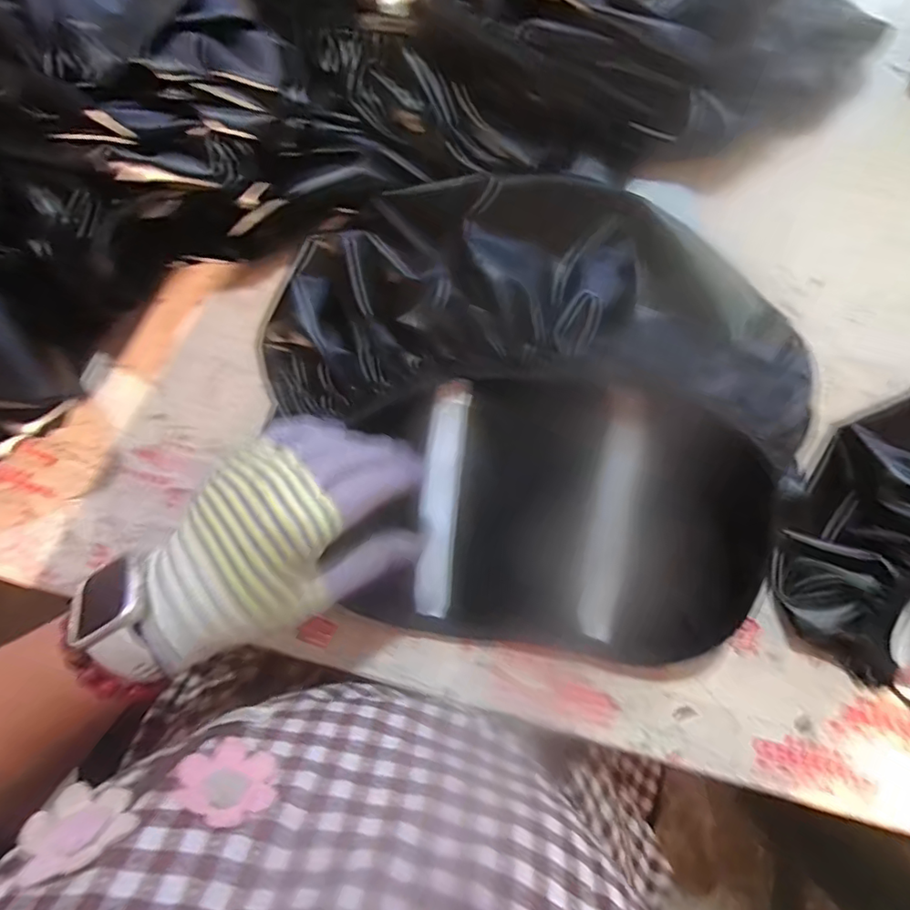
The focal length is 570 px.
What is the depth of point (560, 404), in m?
0.355
